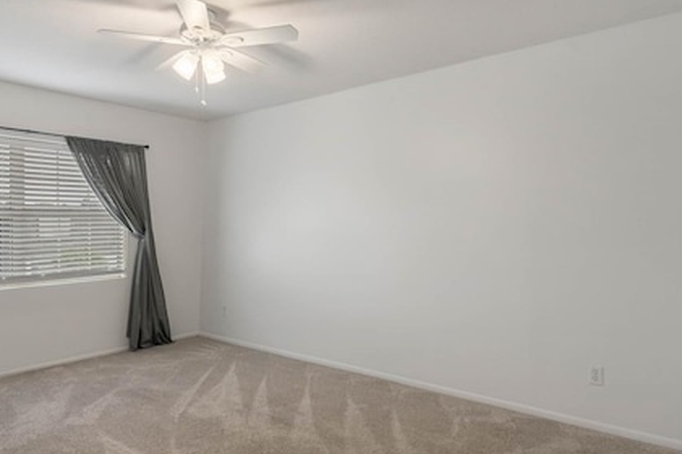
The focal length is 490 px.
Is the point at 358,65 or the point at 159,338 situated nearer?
the point at 358,65

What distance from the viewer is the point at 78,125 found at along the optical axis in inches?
175

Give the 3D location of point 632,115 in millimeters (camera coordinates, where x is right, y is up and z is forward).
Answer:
(1773, 683, 3170)

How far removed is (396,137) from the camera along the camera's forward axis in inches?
164

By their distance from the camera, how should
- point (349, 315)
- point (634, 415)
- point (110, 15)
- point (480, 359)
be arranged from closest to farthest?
point (110, 15) < point (634, 415) < point (480, 359) < point (349, 315)

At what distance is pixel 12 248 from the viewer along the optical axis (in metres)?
4.04

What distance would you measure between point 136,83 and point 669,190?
3.93 m

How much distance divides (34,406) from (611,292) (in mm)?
3993

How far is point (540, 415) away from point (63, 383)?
363cm

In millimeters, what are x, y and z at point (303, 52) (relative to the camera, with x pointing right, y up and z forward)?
(-271, 1220, 3406)

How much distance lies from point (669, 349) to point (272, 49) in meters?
3.10

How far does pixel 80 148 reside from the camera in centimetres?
440

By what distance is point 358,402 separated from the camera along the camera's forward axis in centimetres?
364

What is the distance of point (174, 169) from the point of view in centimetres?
531

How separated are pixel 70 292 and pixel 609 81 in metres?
4.66

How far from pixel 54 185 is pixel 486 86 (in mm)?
3826

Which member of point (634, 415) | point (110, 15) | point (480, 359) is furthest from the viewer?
point (480, 359)

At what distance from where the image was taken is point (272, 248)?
5.00 metres

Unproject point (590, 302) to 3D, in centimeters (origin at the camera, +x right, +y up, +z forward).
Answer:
(160, -49, 333)

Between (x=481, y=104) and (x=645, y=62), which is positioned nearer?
(x=645, y=62)

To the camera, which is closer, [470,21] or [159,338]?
[470,21]

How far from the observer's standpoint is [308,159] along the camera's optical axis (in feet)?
15.5

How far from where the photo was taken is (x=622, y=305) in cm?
322
